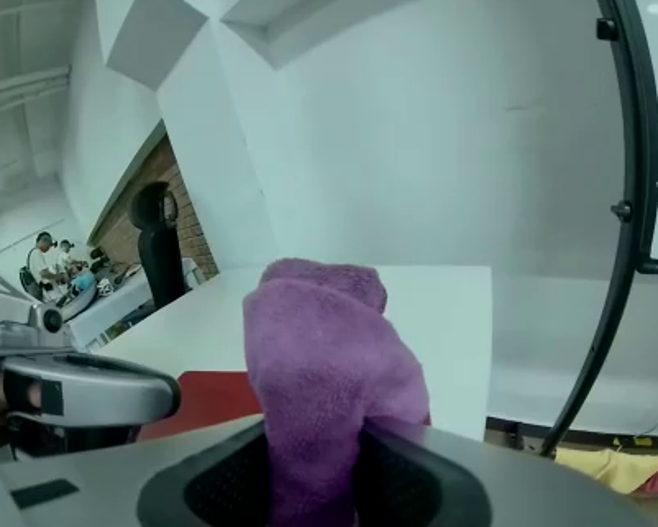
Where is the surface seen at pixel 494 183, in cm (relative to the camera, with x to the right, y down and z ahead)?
(37.2, -18.6, 49.5)

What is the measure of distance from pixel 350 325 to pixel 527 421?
1053 millimetres

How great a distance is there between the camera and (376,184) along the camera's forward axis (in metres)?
0.651

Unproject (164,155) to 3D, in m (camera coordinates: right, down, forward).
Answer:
(-0.877, -0.605, 1.146)

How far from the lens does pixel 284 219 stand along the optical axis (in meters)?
0.684

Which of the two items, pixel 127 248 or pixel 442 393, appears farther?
pixel 127 248

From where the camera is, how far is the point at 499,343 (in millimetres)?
627

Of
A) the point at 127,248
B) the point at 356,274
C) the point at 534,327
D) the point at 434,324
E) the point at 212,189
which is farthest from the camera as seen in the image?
the point at 127,248

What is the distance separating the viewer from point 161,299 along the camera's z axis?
2.412 feet

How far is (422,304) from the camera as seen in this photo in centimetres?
36.5

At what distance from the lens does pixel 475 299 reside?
1.105ft

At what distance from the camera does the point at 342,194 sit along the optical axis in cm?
71.9

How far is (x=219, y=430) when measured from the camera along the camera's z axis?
0.231ft

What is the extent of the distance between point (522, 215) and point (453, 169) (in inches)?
7.46

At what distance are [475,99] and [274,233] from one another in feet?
1.894

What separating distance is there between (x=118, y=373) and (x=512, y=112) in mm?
699

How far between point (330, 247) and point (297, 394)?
2.488ft

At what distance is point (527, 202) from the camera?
469 mm

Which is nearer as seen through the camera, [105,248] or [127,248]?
[127,248]

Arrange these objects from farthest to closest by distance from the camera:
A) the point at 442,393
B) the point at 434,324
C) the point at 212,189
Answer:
the point at 212,189 → the point at 434,324 → the point at 442,393

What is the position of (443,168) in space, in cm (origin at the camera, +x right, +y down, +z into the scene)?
(26.9, -22.7, 54.4)

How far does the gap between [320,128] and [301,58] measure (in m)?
0.212

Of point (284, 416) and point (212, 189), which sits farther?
point (212, 189)
